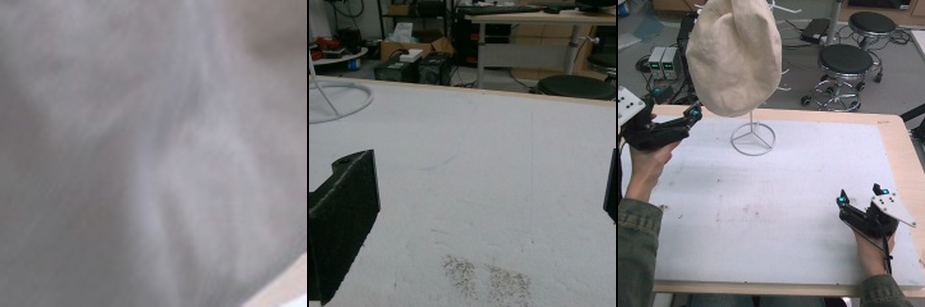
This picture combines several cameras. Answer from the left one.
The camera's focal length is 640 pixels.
Which is at less depth: the spot at (x=299, y=91) or the spot at (x=209, y=179)?
[A] the spot at (x=299, y=91)
[B] the spot at (x=209, y=179)
B
What is the true 3D distance from the spot at (x=294, y=153) to the spot at (x=215, y=209)?
[A] 3.2 inches
[B] 1.6 inches
[C] 6.2 inches
B
Which is at less depth: the spot at (x=1, y=255) or the spot at (x=294, y=153)?
[A] the spot at (x=1, y=255)
[B] the spot at (x=294, y=153)
A
